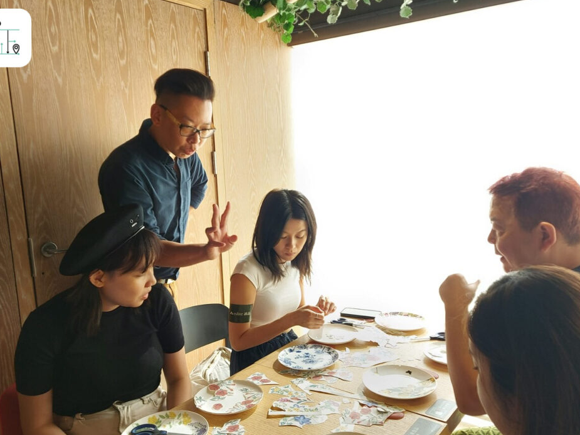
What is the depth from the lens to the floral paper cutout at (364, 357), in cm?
150.5
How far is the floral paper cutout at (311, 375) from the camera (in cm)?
139.3
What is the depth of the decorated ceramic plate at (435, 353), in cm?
149.1
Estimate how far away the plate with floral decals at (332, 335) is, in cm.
168.5
